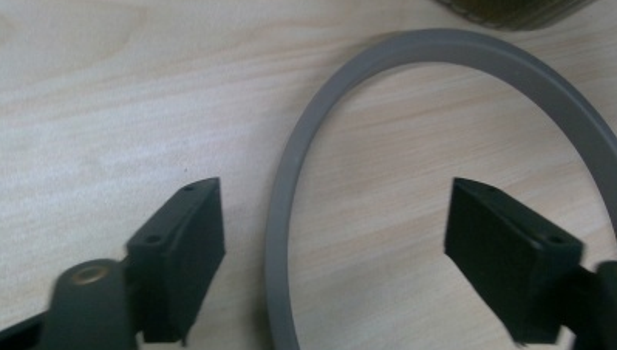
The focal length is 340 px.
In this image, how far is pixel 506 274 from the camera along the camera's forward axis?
0.240ft

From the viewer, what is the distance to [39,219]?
10.2 centimetres

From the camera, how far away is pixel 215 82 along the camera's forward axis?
0.427 feet

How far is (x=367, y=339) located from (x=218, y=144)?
94mm

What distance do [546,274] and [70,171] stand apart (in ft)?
0.43

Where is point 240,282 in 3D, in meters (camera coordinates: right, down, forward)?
(-0.024, 0.038, 0.118)

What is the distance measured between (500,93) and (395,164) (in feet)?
0.27

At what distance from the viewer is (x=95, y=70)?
11.6 cm

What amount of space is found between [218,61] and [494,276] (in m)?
0.12

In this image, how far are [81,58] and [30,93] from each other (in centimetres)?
2.0

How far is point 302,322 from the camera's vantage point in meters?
0.12

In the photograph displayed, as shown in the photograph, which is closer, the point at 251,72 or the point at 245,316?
the point at 245,316

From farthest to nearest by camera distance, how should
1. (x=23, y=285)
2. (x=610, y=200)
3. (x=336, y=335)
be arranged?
(x=610, y=200)
(x=336, y=335)
(x=23, y=285)

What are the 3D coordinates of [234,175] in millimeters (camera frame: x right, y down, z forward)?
(-28, 0, 125)

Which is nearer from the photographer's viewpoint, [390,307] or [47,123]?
[47,123]

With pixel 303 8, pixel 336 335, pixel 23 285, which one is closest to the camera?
pixel 23 285

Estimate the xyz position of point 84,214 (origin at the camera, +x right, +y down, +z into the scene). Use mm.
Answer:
(-72, 13, 106)

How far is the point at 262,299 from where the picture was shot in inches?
4.69

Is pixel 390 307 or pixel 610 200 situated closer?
pixel 390 307

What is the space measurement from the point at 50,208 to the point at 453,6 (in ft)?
0.66

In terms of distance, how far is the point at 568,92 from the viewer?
7.15 inches

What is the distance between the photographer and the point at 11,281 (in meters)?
0.10

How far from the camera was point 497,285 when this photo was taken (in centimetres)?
7.7
